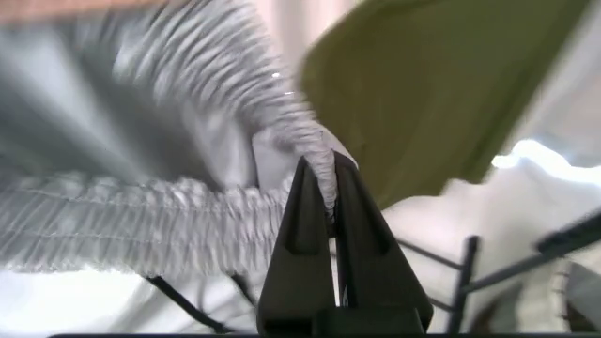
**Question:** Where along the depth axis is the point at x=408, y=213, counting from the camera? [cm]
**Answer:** Approx. 116.3 centimeters

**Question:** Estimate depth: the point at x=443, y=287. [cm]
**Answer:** Approx. 102.3 centimeters

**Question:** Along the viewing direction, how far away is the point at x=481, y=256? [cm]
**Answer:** Approx. 104.8 centimeters

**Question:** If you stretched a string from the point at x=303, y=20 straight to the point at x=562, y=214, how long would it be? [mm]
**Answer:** Approx. 1250 millimeters

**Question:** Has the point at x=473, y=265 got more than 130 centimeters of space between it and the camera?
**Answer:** No

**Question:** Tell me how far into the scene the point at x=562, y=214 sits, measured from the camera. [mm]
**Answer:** Approx. 1101 millimeters

